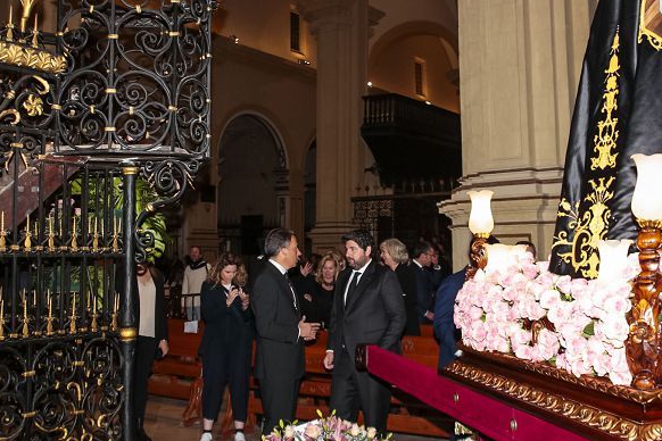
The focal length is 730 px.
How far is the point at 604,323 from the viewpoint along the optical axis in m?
1.89

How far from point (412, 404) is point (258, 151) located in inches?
670

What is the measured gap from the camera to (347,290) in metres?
5.37

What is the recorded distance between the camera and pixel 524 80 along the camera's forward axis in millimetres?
5815

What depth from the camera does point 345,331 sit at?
206 inches

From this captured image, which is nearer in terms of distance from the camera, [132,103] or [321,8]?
[132,103]

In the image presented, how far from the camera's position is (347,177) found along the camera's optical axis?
15290 mm

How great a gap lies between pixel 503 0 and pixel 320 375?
4095 mm

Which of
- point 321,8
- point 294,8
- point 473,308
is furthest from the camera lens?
point 294,8

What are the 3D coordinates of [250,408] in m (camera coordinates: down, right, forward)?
(1.94, -0.82, 7.72)

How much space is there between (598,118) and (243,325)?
467 centimetres

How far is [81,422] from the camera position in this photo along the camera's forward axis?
3932mm

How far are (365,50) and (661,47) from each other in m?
14.0

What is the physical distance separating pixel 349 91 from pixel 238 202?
8857mm

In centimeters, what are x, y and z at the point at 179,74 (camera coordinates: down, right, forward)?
(-83, -86, 413)

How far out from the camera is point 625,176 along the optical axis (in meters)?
2.33

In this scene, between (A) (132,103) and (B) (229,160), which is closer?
(A) (132,103)

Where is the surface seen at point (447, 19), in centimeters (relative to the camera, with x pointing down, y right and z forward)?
(-708, 412, 2508)

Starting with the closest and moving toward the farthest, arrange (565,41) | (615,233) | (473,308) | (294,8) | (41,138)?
(615,233), (473,308), (41,138), (565,41), (294,8)

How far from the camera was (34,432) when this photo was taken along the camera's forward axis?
3.86 meters

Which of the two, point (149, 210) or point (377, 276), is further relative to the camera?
point (377, 276)

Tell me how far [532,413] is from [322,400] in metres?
6.34

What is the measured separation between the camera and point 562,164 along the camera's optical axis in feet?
18.8
